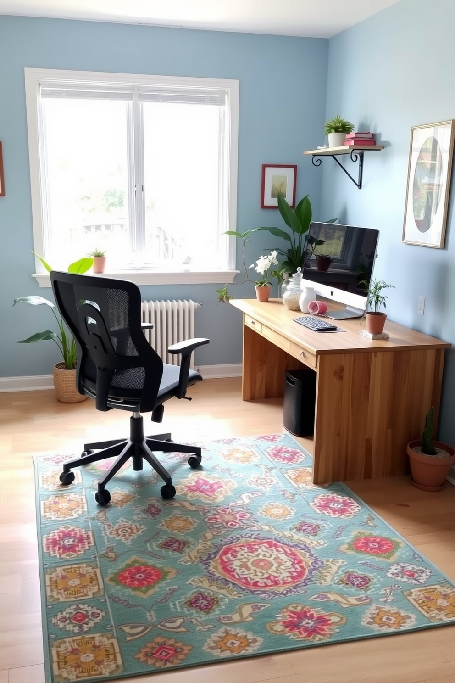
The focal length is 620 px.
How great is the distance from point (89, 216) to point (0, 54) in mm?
1093

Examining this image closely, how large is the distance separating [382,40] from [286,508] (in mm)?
2700

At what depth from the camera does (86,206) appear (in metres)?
4.20

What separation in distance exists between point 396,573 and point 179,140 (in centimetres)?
313

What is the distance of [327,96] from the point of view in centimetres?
437

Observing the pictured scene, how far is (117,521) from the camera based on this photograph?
261cm

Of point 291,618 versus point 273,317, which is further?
point 273,317

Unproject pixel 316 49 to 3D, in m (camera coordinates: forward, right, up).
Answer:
(4.28, 0.62, 2.01)

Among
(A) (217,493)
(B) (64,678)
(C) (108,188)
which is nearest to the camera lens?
(B) (64,678)

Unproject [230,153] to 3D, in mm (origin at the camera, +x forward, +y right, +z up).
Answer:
(4301, 17, 1304)

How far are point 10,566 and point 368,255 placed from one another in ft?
7.09

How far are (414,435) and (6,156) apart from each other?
298 cm

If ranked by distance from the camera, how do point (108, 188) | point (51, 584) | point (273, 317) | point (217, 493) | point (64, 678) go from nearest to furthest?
1. point (64, 678)
2. point (51, 584)
3. point (217, 493)
4. point (273, 317)
5. point (108, 188)

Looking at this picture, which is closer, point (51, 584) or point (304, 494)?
point (51, 584)

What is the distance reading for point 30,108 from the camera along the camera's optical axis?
3.91 metres

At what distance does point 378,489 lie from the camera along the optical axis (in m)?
2.97

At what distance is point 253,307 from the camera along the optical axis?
3.78 meters

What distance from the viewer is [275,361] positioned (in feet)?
13.7

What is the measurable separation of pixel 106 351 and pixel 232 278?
6.53ft

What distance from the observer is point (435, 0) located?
307 centimetres

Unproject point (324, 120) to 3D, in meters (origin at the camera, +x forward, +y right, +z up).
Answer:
(4.41, 0.69, 1.57)

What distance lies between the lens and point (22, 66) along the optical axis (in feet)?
12.6

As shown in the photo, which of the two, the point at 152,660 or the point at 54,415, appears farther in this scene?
the point at 54,415
